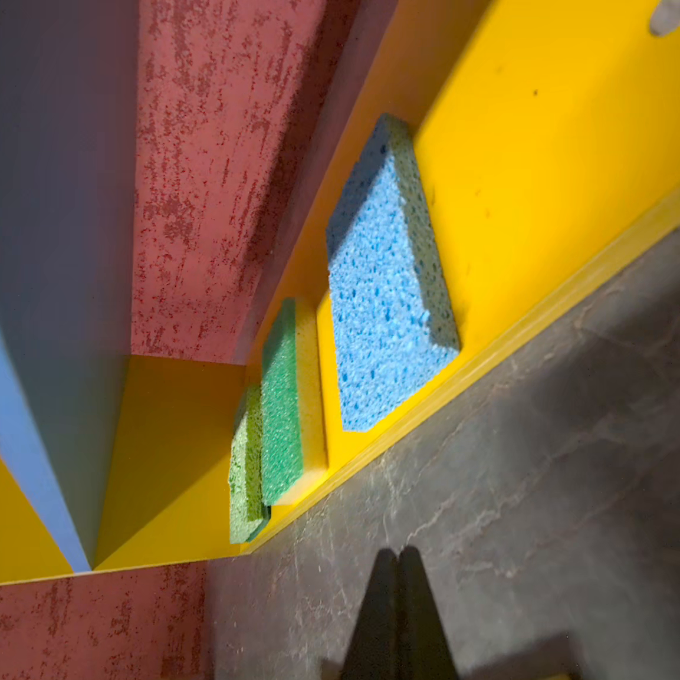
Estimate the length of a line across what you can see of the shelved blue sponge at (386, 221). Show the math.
Physical span ~ 12.2 cm
Opposite edges: (378, 121), (402, 403)
Span in the image = sqrt((402 - 378)**2 + (403 - 121)**2) = 283 px
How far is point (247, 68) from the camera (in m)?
0.360
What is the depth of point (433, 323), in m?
0.134
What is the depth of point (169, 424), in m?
0.418
